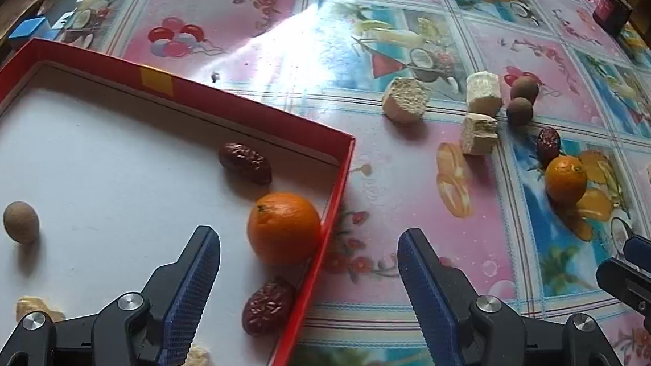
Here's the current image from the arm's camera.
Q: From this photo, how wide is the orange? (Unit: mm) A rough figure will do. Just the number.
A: 33
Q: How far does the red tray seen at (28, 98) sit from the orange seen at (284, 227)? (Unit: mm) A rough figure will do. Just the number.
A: 224
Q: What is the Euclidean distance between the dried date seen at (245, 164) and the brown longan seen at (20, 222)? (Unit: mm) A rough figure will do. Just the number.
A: 130
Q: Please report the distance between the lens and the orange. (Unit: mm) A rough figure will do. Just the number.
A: 146
